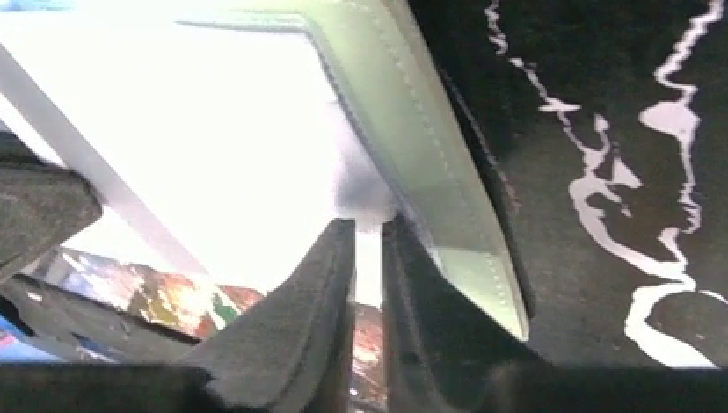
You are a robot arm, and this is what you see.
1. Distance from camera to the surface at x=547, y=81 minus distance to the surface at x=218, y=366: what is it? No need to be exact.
approximately 0.02 meters
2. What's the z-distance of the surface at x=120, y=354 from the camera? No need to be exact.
approximately 0.42 meters
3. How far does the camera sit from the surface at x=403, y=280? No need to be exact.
approximately 0.11 meters
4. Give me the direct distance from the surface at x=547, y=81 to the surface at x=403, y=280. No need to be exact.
approximately 0.03 meters
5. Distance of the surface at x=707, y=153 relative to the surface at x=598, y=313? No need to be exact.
approximately 0.06 meters
